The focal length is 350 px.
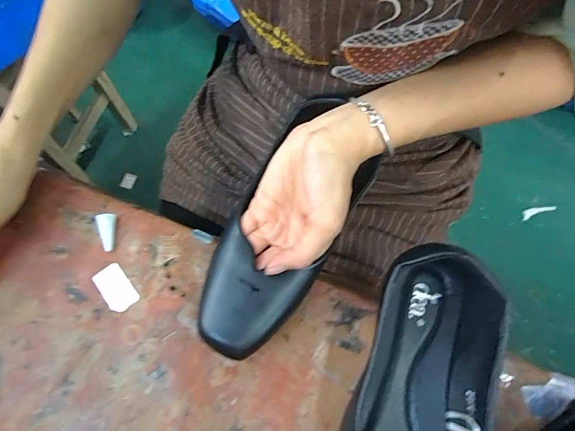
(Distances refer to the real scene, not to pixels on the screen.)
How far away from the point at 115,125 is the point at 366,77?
1.17 m

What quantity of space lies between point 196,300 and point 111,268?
0.08 m

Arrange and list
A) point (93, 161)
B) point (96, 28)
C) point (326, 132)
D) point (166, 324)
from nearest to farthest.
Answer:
point (326, 132), point (166, 324), point (96, 28), point (93, 161)

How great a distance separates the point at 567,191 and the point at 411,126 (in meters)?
1.19

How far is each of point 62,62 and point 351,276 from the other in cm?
34.0

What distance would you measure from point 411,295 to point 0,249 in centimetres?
34.6

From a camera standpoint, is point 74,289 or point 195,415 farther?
point 74,289

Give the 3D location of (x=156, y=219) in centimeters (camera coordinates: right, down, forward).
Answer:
(-11.8, 0.3, 30.0)

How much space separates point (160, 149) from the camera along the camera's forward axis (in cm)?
120.9

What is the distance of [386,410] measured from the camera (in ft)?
0.81

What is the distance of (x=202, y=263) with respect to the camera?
28.7 centimetres

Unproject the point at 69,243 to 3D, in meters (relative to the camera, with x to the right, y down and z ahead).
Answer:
(-0.193, 0.025, 0.290)

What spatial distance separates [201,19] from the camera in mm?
1291

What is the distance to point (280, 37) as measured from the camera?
0.838 feet

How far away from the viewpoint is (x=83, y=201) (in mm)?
304

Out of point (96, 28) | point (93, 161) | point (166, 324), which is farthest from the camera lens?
point (93, 161)

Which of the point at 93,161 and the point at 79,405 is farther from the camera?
the point at 93,161

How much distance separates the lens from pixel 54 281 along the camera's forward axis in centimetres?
27.5

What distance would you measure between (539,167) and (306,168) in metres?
1.25

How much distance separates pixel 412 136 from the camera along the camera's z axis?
250 mm

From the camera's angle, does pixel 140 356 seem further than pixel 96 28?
No

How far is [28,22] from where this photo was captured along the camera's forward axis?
0.57 metres

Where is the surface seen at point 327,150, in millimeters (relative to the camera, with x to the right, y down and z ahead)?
(25, -42, 228)
